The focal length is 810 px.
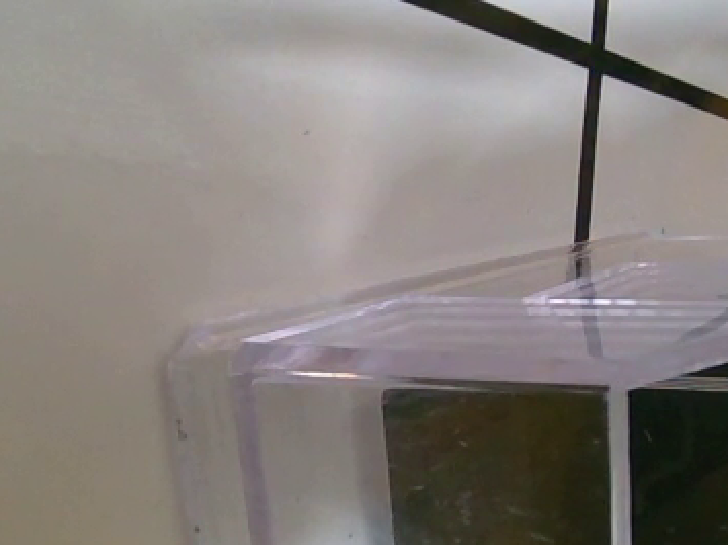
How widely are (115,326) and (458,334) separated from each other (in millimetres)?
44

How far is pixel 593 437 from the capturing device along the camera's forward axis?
8.9cm

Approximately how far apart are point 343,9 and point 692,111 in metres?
0.09

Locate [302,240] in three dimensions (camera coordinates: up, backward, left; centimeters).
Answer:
(0.4, -10.1, 0.8)

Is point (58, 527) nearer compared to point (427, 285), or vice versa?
point (58, 527)

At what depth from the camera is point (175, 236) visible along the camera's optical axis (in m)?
0.09

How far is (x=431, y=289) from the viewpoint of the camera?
0.12 metres

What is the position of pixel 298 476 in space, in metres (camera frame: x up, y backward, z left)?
(-0.026, -0.101, 0.008)

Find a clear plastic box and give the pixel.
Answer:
(437,337)

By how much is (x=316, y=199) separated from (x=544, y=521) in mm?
47

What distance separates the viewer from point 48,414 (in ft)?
0.27

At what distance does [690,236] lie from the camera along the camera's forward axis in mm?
161

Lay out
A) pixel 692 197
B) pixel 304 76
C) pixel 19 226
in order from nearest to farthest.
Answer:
pixel 19 226 → pixel 304 76 → pixel 692 197

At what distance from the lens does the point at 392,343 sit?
105 mm

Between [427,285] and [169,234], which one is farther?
[427,285]

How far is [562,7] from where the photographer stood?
0.13 metres

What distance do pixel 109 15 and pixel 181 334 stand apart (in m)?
0.03

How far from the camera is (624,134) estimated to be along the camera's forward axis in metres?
0.14
